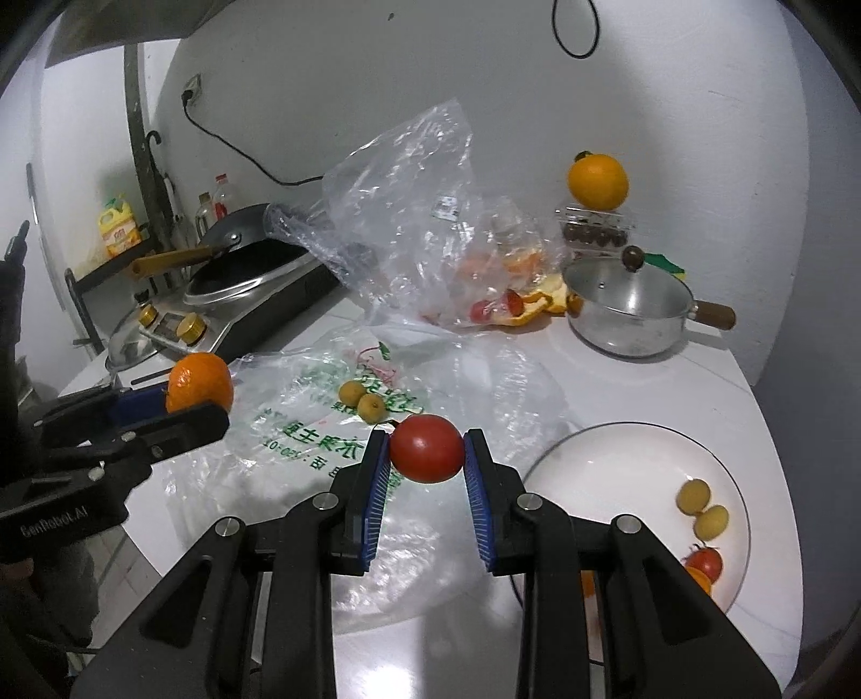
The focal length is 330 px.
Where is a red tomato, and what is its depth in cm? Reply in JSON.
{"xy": [425, 447], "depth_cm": 10.9}
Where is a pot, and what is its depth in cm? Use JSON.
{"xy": [650, 301], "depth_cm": 33.7}
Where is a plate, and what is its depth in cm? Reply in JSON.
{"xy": [605, 471], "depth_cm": 21.0}
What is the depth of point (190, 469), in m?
0.25
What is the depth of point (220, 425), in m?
0.12
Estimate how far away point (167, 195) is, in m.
0.78
